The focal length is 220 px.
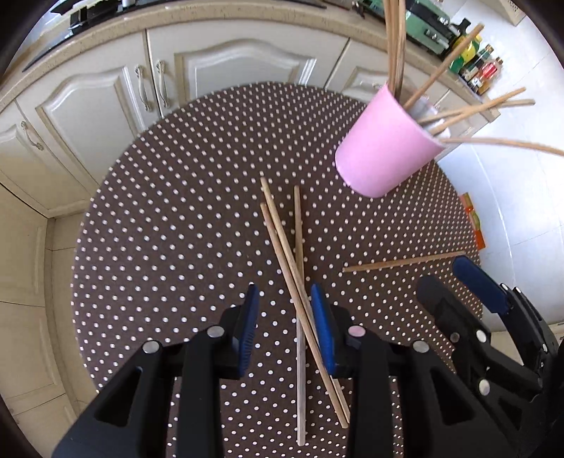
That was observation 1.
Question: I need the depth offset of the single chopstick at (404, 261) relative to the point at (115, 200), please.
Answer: About 0.055 m.

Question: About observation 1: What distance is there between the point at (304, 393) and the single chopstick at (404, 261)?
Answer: About 0.171 m.

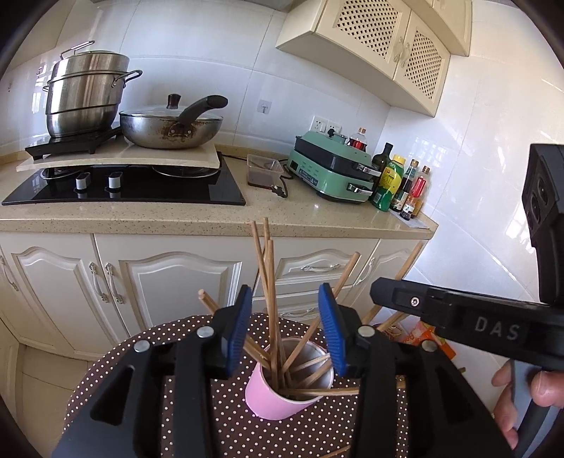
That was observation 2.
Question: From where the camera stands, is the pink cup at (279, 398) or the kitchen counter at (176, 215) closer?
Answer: The pink cup.

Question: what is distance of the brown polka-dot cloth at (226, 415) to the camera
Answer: About 0.199 m.

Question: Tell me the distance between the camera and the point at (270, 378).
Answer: About 0.193 m.

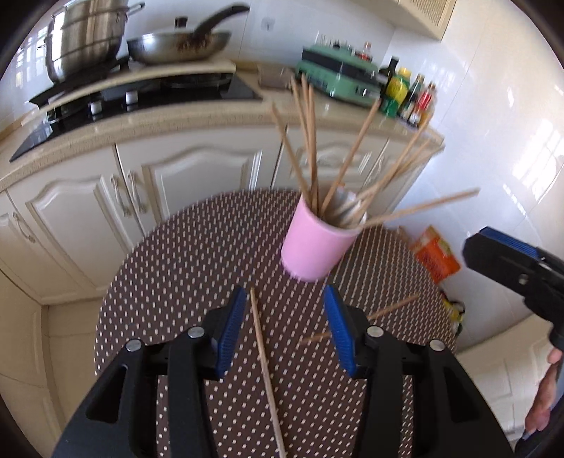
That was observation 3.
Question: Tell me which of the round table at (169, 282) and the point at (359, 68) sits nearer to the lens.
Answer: The round table at (169, 282).

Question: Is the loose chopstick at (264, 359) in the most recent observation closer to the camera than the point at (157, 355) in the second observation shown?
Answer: No.

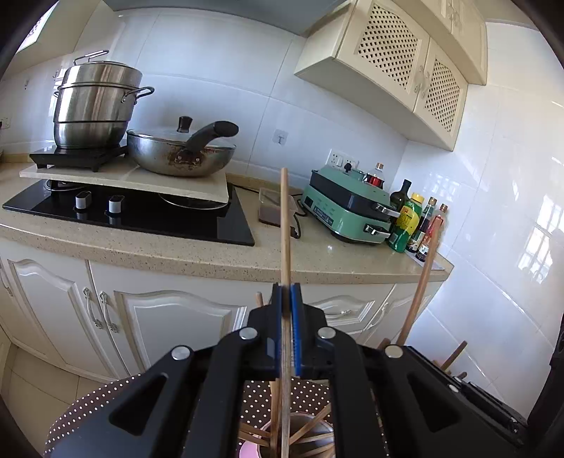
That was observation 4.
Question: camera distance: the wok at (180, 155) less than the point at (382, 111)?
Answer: Yes.

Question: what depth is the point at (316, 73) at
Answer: About 0.627 m.

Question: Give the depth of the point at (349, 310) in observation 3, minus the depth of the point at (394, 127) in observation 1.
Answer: -0.050 m.

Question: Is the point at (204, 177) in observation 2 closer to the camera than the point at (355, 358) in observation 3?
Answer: No.

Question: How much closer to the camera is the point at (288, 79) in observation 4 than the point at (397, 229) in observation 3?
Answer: 0.289 m.

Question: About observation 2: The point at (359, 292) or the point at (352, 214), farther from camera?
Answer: The point at (359, 292).

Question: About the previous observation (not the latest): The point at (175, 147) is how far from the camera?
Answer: About 0.403 m.

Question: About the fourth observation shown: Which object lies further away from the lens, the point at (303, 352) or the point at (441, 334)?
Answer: The point at (441, 334).

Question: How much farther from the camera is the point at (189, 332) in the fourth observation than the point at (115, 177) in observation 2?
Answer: 0.078 m.

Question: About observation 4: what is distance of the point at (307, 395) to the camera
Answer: About 0.271 m.

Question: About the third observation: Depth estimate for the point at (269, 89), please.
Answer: About 0.542 m.

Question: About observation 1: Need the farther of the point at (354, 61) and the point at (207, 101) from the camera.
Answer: The point at (354, 61).

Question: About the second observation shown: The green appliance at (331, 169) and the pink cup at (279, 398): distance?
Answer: About 0.632 m.

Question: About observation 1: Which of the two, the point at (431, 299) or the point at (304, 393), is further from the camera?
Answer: The point at (304, 393).

